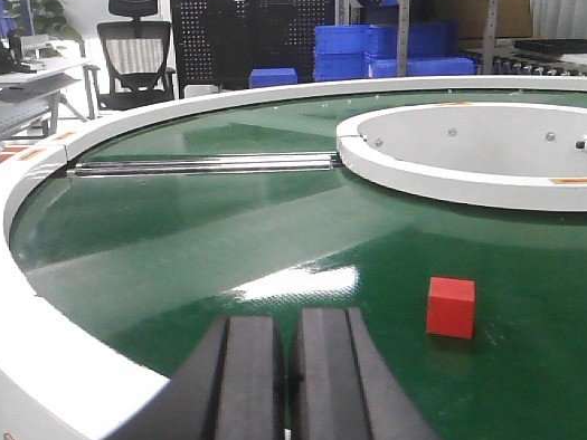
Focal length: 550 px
distance camera the surface at (x=167, y=128)
A) 1284.8 centimeters B) 598.0 centimeters C) 278.4 centimeters D) 129.6 centimeters
-> D)
What depth does the camera see the surface at (x=292, y=170) at?
A) 191.0 centimeters B) 93.1 centimeters
-> B)
i need the depth for the surface at (x=575, y=203)
A) 185.5 centimeters B) 68.0 centimeters C) 112.3 centimeters
-> B)
How do the surface at (x=91, y=306) and the surface at (x=290, y=247) compare, which is closer to the camera?
A) the surface at (x=91, y=306) B) the surface at (x=290, y=247)
-> A)
